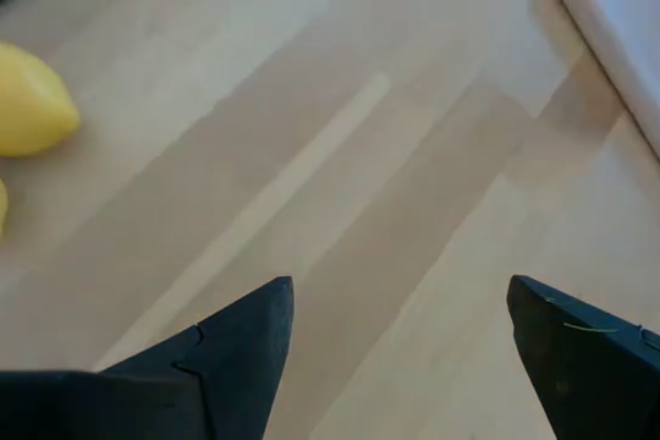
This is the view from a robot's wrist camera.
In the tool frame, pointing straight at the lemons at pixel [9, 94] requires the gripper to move up.
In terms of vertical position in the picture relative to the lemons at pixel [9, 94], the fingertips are further down.
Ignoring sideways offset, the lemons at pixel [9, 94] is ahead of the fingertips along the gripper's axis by 0.06 m.
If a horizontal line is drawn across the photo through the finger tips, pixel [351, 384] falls below it.
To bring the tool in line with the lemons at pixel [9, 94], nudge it left.
